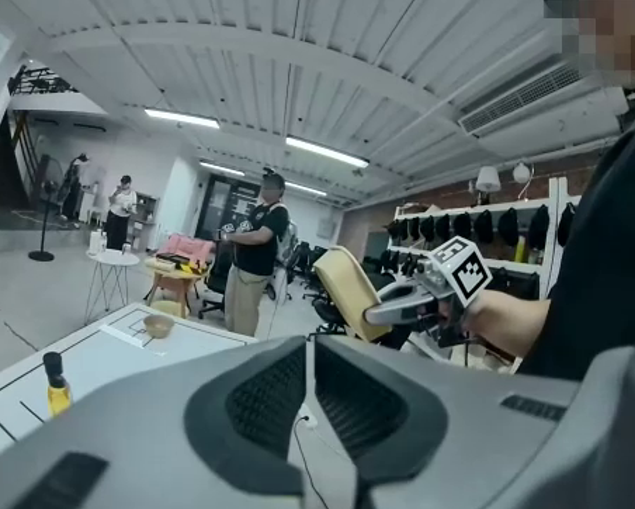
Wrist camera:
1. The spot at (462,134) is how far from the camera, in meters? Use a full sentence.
The distance from the camera to the spot at (462,134) is 1.77 metres.
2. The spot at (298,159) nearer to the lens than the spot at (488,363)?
no
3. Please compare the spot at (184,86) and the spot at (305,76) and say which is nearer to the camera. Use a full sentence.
Between the spot at (305,76) and the spot at (184,86), the nearer to the camera turns out to be the spot at (305,76).
